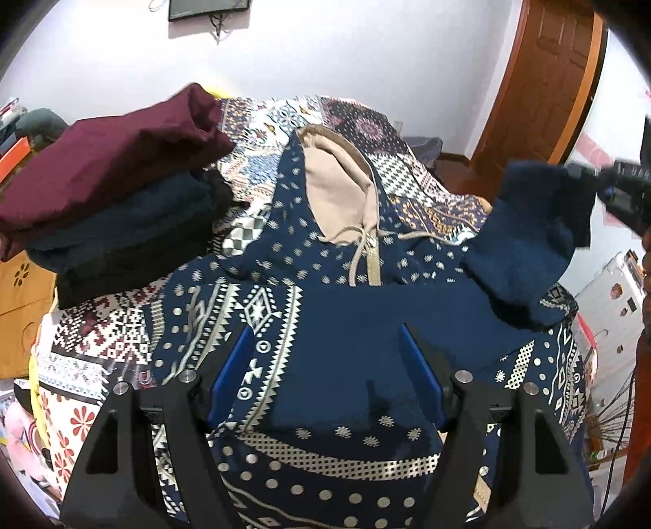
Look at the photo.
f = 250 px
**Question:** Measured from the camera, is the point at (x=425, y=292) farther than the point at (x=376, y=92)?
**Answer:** No.

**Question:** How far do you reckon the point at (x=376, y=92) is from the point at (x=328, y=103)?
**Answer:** 971 millimetres.

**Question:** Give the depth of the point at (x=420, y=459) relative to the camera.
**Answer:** 129 millimetres.

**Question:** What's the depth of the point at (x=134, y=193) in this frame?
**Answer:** 173 millimetres.

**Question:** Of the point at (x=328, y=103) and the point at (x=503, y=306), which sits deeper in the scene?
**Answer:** The point at (x=328, y=103).

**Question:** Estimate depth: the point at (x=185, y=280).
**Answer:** 234 millimetres.

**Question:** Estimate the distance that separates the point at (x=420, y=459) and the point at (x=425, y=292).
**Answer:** 183 millimetres.

